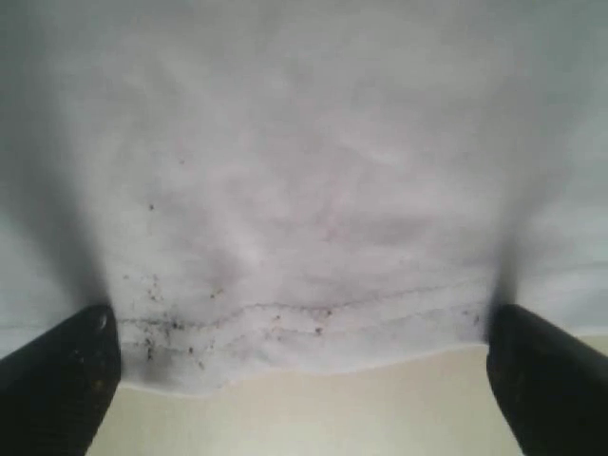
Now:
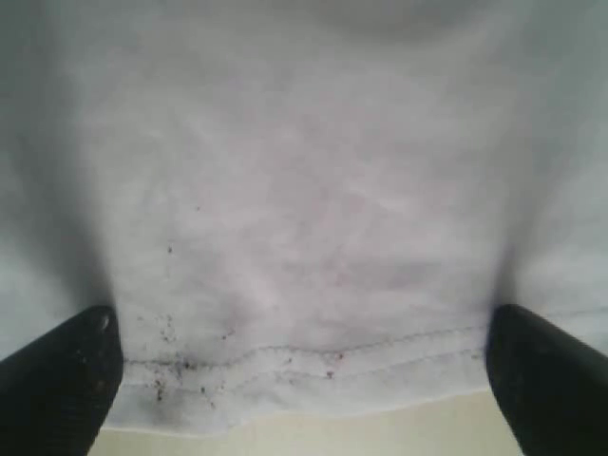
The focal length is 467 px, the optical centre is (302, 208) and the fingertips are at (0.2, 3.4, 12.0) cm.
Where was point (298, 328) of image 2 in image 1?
[286, 285]
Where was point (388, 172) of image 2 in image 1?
[380, 122]
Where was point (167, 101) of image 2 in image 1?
[147, 45]
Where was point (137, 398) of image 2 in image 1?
[128, 356]
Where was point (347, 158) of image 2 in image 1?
[338, 107]
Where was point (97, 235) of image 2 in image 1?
[76, 191]
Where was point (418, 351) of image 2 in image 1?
[409, 307]
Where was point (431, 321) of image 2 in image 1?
[423, 277]
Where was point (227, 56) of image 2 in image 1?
out of view
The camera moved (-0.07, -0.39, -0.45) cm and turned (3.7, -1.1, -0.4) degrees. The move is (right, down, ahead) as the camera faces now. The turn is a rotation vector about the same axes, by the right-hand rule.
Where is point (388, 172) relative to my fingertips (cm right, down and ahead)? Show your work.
In image 1: (380, 122)
Lens distortion: small
Corrected for the turn = (380, 122) rotated by (-3.7, 1.1, 0.4) degrees = (389, 153)
Disparity in y = 153 - 172 = -19 px
Pixels from centre = 153 - 208 = -55 px
Depth = (focal length * move down - pixels from centre * move ahead) / disparity = (467 * (-0.39) - (-55) * (-0.45)) / (-19) = (-182.13 - 24.75) / (-19) = -206.88 / (-19) = 10.9 cm
Right of the camera = (x - centre x) * depth / focal length = (388 - 302) * 10.9 / 467 = 2.0 cm
Down from the camera = (y - centre y) * depth / focal length = (172 - 208) * 10.9 / 467 = -0.8 cm
From the fingertips = (right, down, depth) - fingertips = (2.0, -0.8, 10.9) - (0.2, 3.4, 12.0) = (1.8, -4.2, -1.1) cm
Would closing now pinch that exact spot? no
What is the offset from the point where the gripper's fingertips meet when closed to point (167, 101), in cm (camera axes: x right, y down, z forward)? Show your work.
In image 1: (147, 45)
Lens distortion: small
Corrected for the turn = (147, 45) rotated by (-3.7, 1.1, 0.4) degrees = (161, 78)
Disparity in y = 78 - 101 = -23 px
Pixels from centre = 78 - 208 = -130 px
Depth = (focal length * move down - pixels from centre * move ahead) / disparity = (467 * (-0.39) - (-130) * (-0.45)) / (-23) = (-182.13 - 58.5) / (-23) = -240.63 / (-23) = 10.5 cm
Right of the camera = (x - centre x) * depth / focal length = (167 - 302) * 10.5 / 467 = -3.0 cm
Down from the camera = (y - centre y) * depth / focal length = (101 - 208) * 10.5 / 467 = -2.4 cm
From the fingertips = (right, down, depth) - fingertips = (-3.0, -2.4, 10.5) - (0.2, 3.4, 12.0) = (-3.2, -5.8, -1.5) cm
Would closing now pinch that exact spot? no
